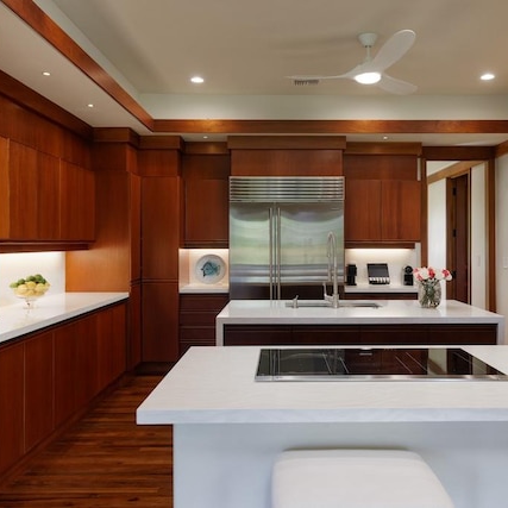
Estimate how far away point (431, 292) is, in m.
3.50
